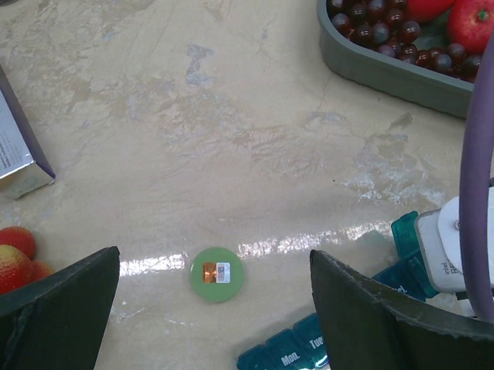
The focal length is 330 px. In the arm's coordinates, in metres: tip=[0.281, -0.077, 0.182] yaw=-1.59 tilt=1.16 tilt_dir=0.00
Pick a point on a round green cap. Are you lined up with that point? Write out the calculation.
Round green cap: pixel (218, 273)
Where the gripper would land if lowered vertically: (224, 283)
Gap right in the image ~ -0.006 m
Gap up in the image ~ 0.008 m
Image right, in the arm's axes = (cos(yaw), sin(yaw)) = (cos(-1.59), sin(-1.59)) = (-0.019, -1.000)
Image up, in the arm's axes = (-sin(yaw), cos(yaw)) = (1.000, -0.019)
Move = gap right * image right + gap up * image up = -0.006 * (-0.019, -1.000) + 0.008 * (1.000, -0.019) = (0.008, 0.006) m
New position = tip + move = (0.281, -0.077) + (0.008, 0.006) = (0.289, -0.071) m
Distance to move = sqrt(0.008**2 + 0.006**2) = 0.010 m
Lined up (within 0.02 m)? 0.010 < 0.02, so yes
